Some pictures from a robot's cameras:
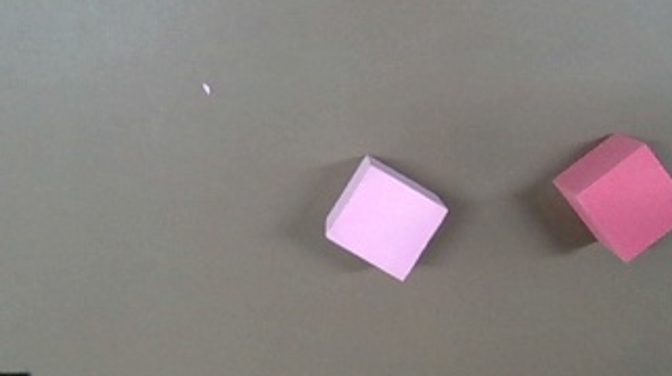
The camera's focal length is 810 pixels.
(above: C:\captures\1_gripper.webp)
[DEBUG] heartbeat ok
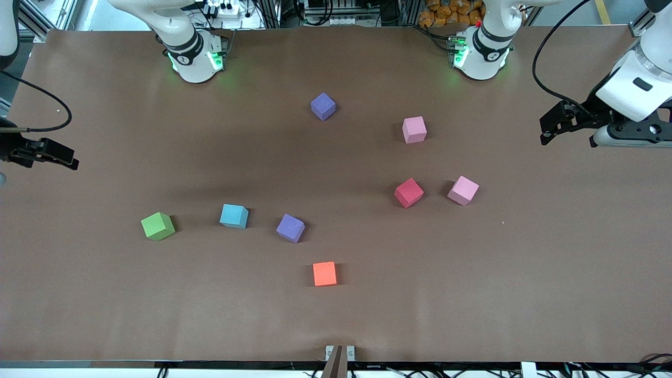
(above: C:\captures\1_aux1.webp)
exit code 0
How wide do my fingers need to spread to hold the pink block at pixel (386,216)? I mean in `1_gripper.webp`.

approximately 6.9 cm

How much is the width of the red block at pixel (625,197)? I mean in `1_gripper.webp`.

approximately 6.7 cm

